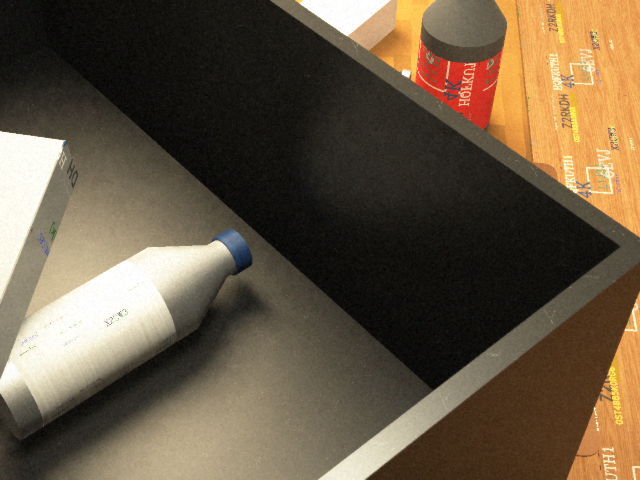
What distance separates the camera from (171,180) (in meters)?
0.796

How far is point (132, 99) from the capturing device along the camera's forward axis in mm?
820

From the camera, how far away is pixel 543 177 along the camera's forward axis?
0.490 meters

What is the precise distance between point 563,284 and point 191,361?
0.908ft

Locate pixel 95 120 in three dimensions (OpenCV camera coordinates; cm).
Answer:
(-18.8, -10.0, 84.3)

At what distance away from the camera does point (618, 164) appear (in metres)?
1.896

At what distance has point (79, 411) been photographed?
650 mm

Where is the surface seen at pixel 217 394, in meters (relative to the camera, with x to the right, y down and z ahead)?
(-0.067, 0.101, 0.661)

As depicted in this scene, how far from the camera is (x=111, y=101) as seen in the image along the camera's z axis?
858mm

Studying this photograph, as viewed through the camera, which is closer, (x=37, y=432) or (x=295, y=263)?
(x=37, y=432)

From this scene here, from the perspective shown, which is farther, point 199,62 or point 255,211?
point 255,211

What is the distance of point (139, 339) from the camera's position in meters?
0.636

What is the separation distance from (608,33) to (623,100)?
22.6cm

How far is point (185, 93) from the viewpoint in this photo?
73.8 centimetres

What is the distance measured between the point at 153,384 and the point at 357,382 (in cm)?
13.5

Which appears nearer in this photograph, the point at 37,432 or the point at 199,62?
the point at 37,432

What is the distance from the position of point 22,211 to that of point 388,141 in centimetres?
22.4

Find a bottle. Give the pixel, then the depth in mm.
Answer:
(112, 327), 625 mm
